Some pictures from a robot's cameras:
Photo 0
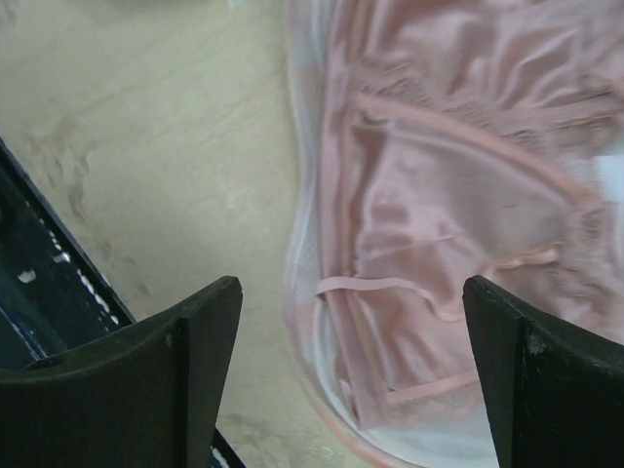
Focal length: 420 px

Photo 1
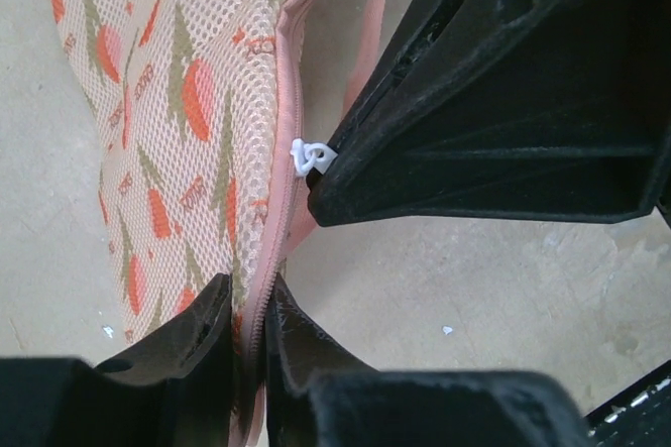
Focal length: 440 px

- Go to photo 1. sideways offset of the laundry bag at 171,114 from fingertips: Left by 3.1 centimetres
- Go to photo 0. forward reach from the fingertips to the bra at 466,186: 5.9 centimetres
